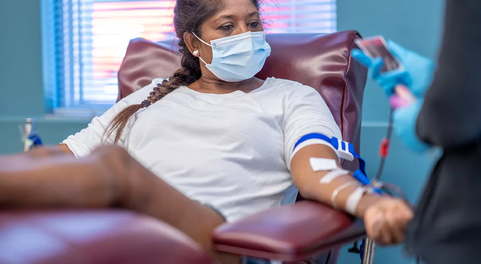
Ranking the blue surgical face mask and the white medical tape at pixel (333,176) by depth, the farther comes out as the blue surgical face mask.
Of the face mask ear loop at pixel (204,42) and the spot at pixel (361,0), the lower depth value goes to the face mask ear loop at pixel (204,42).
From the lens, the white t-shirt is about 5.5 ft away.
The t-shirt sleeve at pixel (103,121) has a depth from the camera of 6.0 ft.
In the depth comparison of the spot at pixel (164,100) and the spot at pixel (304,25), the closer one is the spot at pixel (164,100).
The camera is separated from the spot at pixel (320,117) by 5.3 ft.
